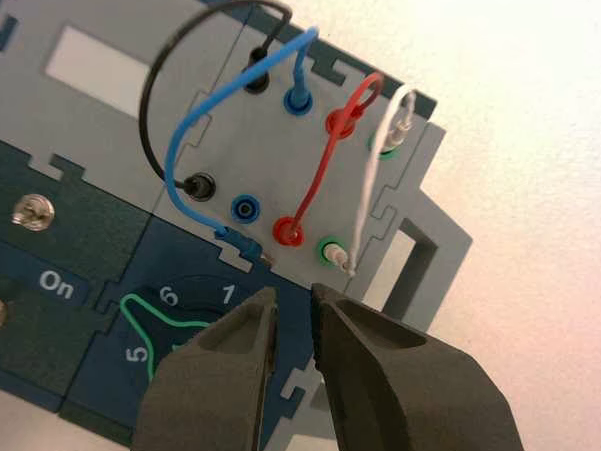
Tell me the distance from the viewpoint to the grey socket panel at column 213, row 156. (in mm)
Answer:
The grey socket panel at column 213, row 156 sits about 198 mm away.
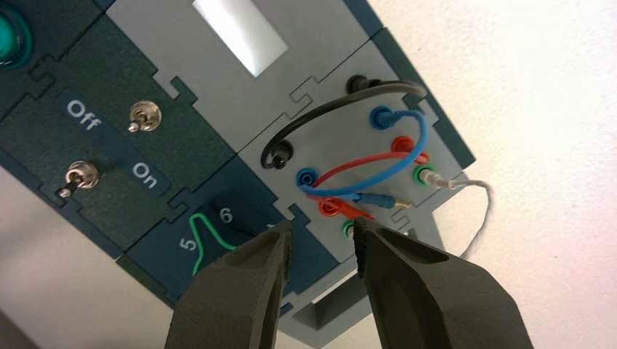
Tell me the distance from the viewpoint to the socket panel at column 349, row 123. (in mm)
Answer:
The socket panel at column 349, row 123 sits about 180 mm away.
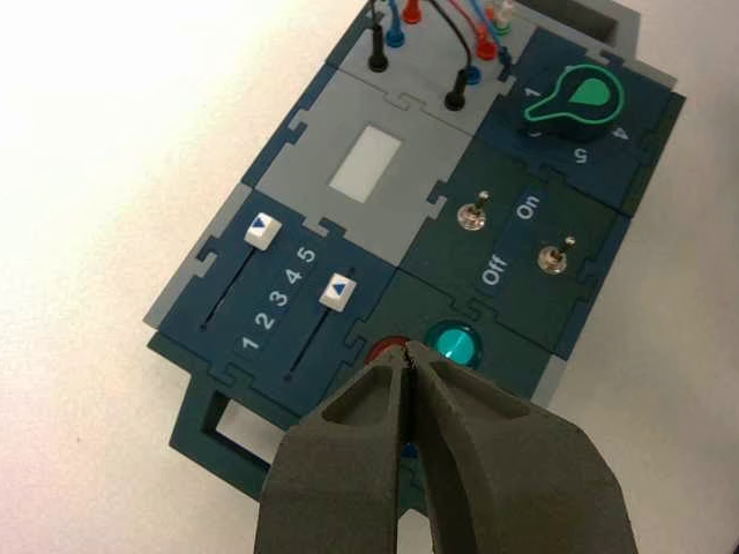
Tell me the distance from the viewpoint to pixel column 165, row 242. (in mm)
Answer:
Pixel column 165, row 242 sits about 385 mm away.
